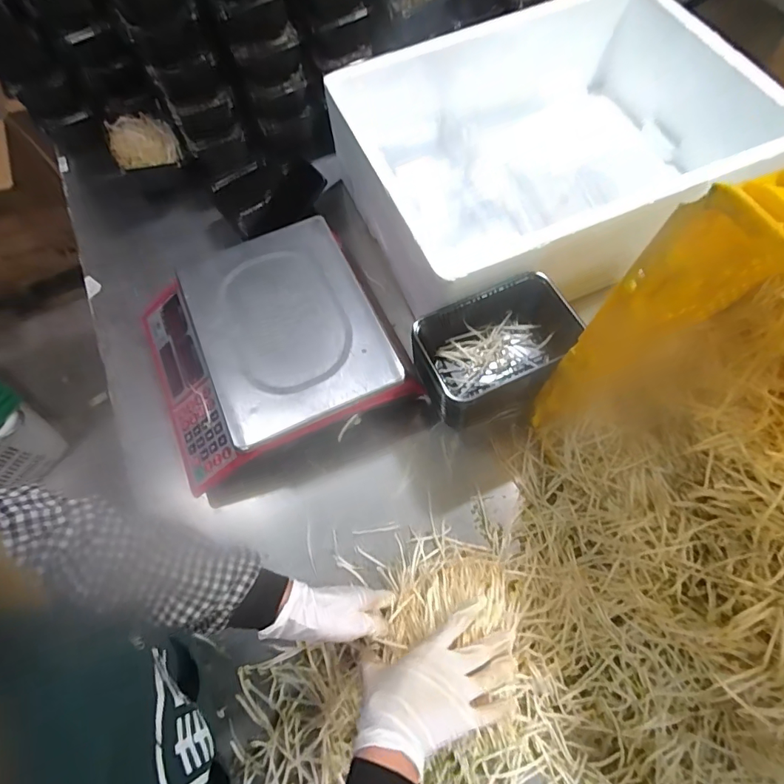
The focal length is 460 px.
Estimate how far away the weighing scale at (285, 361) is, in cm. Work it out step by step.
Edge pixels: (172, 428), (395, 333)
Real size ≈ 33.6 cm
Apparent size = √((395 - 172)² + (428 - 333)²) = 242 px
Depth = focal length × real size / apparent size = 460 × 33.6 / 242 = 63.9 cm
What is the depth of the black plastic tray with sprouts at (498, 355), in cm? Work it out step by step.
Edge pixels: (421, 384), (581, 320)
Real size ≈ 21.3 cm
Apparent size = √((581 - 421)² + (384 - 320)²) = 172 px
Depth = focal length × real size / apparent size = 460 × 21.3 / 172 = 57.0 cm
